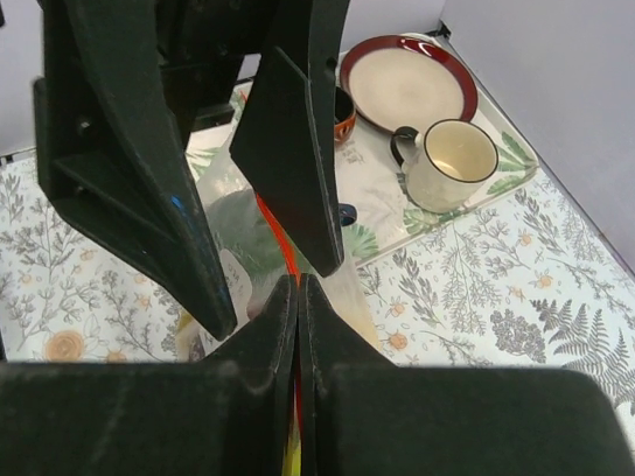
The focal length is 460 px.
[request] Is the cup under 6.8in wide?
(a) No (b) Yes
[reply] (b)
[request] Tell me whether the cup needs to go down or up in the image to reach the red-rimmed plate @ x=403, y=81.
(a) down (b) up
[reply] (b)
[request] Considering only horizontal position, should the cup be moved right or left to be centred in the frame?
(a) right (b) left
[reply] (b)
